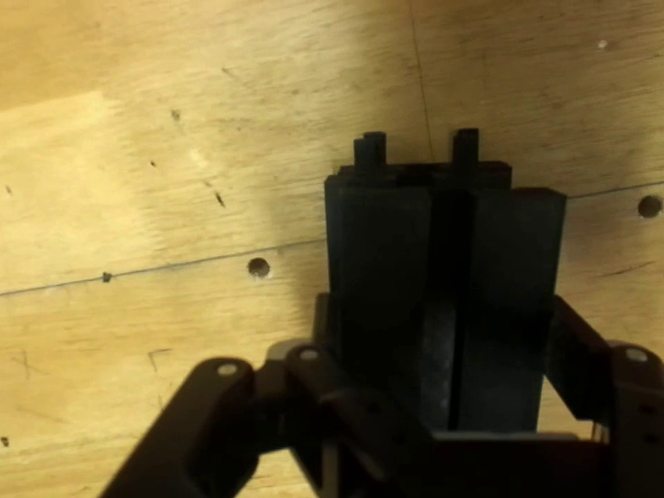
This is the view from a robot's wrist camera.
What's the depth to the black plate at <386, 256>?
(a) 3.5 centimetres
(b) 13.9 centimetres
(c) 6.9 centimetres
(b)
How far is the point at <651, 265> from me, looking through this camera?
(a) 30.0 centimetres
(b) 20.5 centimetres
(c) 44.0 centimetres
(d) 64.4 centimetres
(b)
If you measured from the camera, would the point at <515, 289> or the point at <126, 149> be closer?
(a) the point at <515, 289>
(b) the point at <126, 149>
(a)
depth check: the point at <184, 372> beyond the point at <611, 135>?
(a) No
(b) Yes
(b)
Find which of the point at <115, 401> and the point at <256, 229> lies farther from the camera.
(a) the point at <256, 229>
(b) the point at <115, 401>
(b)
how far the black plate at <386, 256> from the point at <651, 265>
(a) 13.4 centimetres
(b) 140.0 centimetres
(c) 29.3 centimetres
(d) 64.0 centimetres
(a)
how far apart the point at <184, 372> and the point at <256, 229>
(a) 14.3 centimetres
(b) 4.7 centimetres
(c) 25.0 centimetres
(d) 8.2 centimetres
(d)
